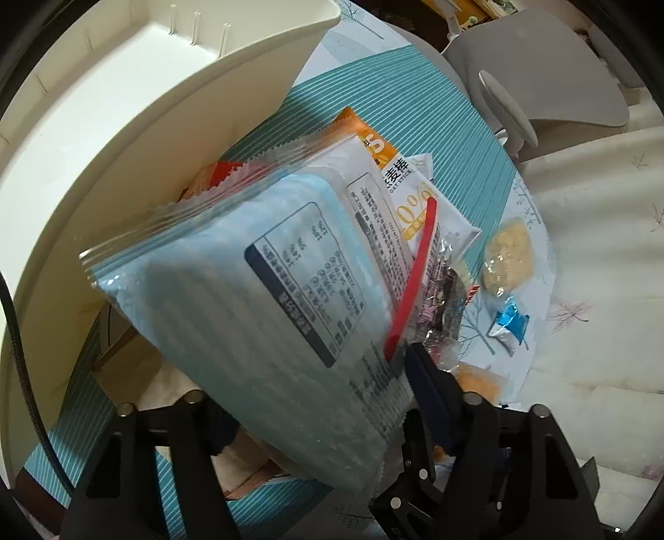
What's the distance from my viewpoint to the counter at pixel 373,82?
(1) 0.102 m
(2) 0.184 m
(2) 0.184 m
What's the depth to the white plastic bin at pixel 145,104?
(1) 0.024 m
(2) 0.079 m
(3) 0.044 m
(3) 0.044 m
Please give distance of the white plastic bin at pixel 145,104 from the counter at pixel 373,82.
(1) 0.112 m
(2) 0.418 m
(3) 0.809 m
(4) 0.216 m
(4) 0.216 m
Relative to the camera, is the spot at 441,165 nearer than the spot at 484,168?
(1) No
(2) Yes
(2) Yes
